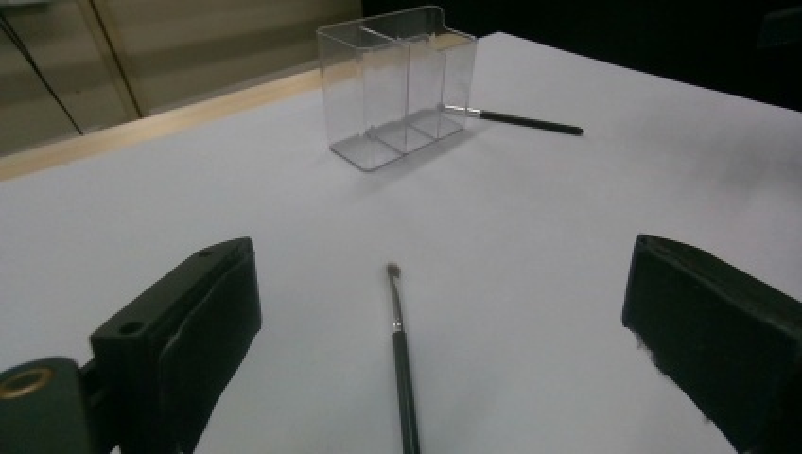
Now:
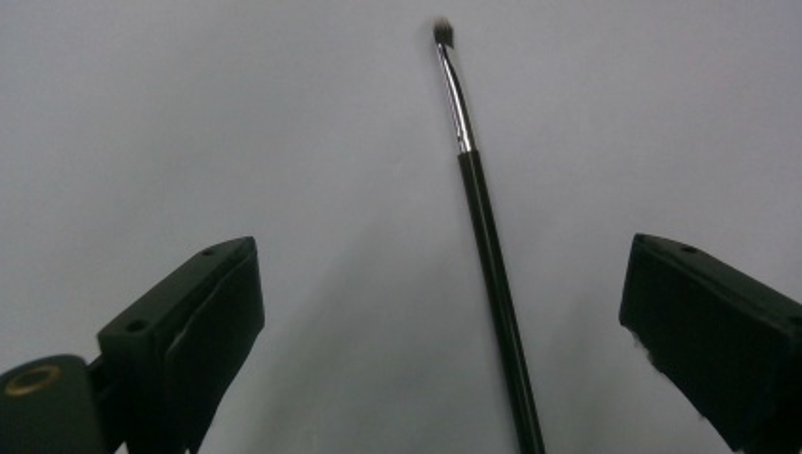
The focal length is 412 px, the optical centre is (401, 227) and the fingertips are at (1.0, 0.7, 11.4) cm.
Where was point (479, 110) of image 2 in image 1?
[411, 314]
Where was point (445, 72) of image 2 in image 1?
[390, 290]
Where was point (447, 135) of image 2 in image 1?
[387, 324]
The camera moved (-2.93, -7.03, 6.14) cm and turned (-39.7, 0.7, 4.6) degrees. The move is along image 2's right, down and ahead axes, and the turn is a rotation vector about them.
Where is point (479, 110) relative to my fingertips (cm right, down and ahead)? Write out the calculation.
In image 1: (411, 314)
Lens distortion: small
Corrected for the turn = (411, 314) rotated by (39.7, -0.7, -4.6) degrees = (401, 9)
Shift in y = 9 - 110 = -101 px
Pixels from centre = 9 - 227 = -218 px
Depth = (focal length · move down - pixels from centre · move ahead) / shift = (412 · (-7.03) - (-218) · 6.14) / (-101) = (-2896.36 - (-1338.52)) / (-101) = -1557.84 / (-101) = 15.4 cm
Right of the camera = (x - centre x) · depth / focal length = (479 - 401) · 15.4 / 412 = 2.9 cm
Down from the camera = (y - centre y) · depth / focal length = (110 - 227) · 15.4 / 412 = -4.4 cm
From the fingertips = (right, down, depth) - fingertips = (2.9, -4.4, 15.4) - (1.0, 0.7, 11.4) = (1.9, -5.1, 4.0) cm
Between the fingers? no
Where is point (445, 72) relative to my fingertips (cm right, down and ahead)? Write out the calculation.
In image 1: (390, 290)
Lens distortion: small
Corrected for the turn = (390, 290) rotated by (39.7, -0.7, -4.6) degrees = (375, -19)
Shift in y = -19 - 72 = -91 px
Pixels from centre = -19 - 227 = -246 px
Depth = (focal length · move down - pixels from centre · move ahead) / shift = (412 · (-7.03) - (-246) · 6.14) / (-91) = (-2896.36 - (-1510.44)) / (-91) = -1385.92 / (-91) = 15.2 cm
Right of the camera = (x - centre x) · depth / focal length = (445 - 401) · 15.2 / 412 = 1.6 cm
Down from the camera = (y - centre y) · depth / focal length = (72 - 227) · 15.2 / 412 = -5.7 cm
From the fingertips = (right, down, depth) - fingertips = (1.6, -5.7, 15.2) - (1.0, 0.7, 11.4) = (0.6, -6.4, 3.8) cm
Between the fingers? no
